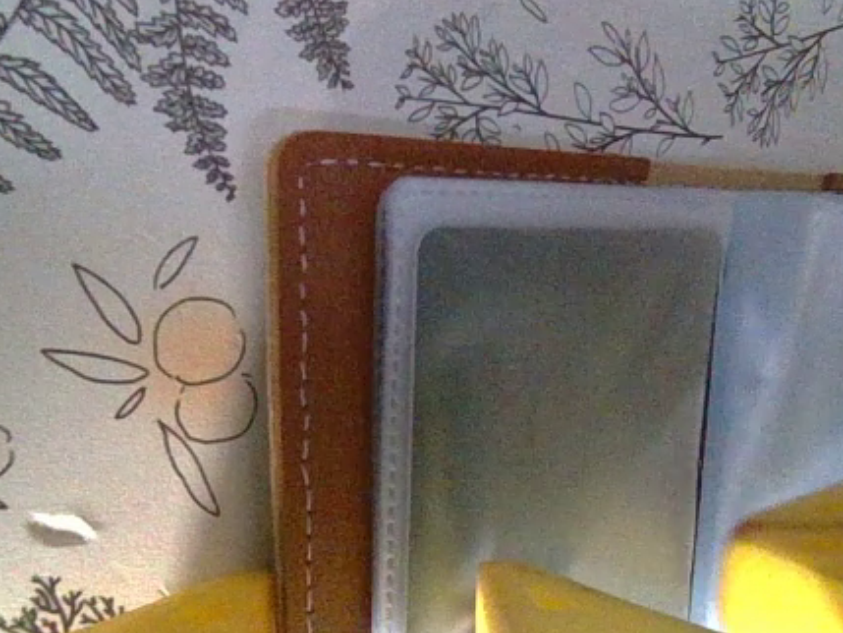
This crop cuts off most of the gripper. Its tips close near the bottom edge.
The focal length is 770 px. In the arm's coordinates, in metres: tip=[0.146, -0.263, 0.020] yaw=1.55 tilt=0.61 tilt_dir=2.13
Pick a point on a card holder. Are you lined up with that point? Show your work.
Card holder: pixel (329, 441)
Spot straight below the gripper: (367, 594)
Error right in the image ≈ -0.005 m
Error up in the image ≈ 0.020 m
Image right, in the arm's axes = (cos(yaw), sin(yaw)) = (cos(1.55), sin(1.55)) = (0.021, 1.000)
Image up, in the arm's axes = (-sin(yaw), cos(yaw)) = (-1.000, 0.021)
Move = error right × image right + error up × image up = -0.005 × (0.021, 1.000) + 0.020 × (-1.000, 0.021) = (-0.020, -0.005) m
New position = tip + move = (0.146, -0.263) + (-0.020, -0.005) = (0.126, -0.268) m
Length of the move = √((-0.020)² + (-0.005)²) = 0.021 m
Lined up (within 0.02 m)? 0.021 ≥ 0.02, so no
